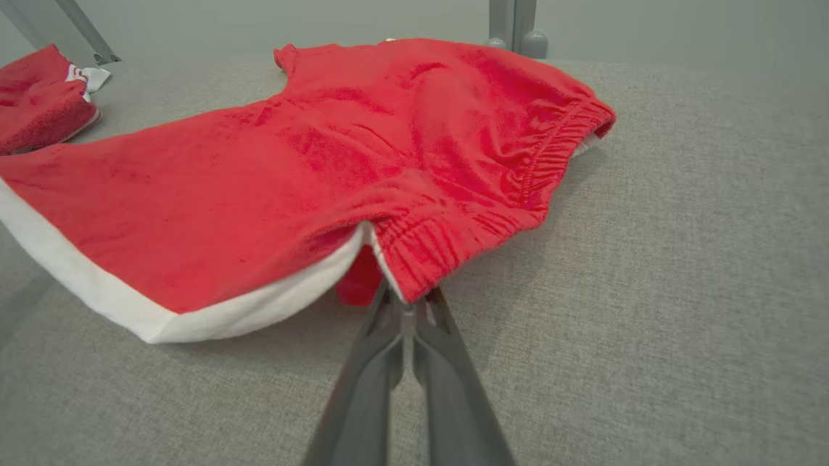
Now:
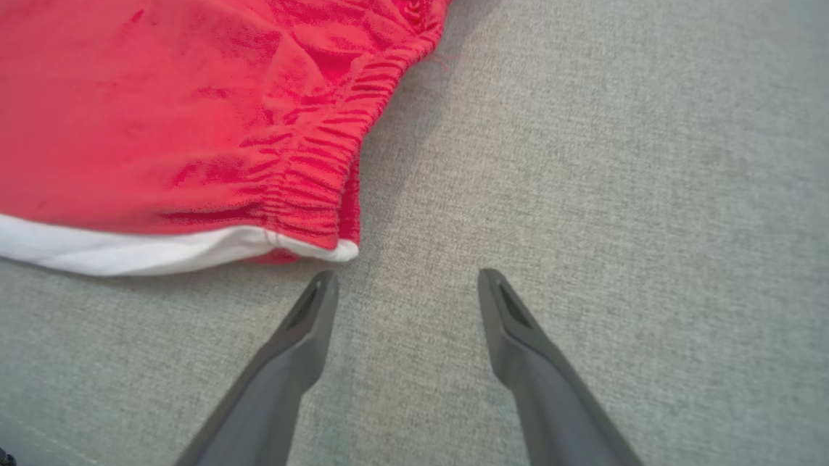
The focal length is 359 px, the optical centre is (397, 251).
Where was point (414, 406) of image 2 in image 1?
out of view
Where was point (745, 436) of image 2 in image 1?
out of view
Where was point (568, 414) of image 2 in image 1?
on the gripper
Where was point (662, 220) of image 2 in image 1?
out of view
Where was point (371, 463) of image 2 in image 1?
out of view
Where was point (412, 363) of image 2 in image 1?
out of view
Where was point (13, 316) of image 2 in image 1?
out of view
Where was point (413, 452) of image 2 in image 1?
out of view
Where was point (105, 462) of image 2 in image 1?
out of view
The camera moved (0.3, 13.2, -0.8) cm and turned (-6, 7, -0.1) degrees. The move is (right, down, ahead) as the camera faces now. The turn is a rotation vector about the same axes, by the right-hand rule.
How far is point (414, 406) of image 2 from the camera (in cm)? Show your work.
Same point in image 1: out of view, so can't triangulate
Estimated depth: about 10.1 cm
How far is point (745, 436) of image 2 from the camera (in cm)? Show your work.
Same point in image 1: out of view, so can't triangulate
Estimated depth: about 8.9 cm
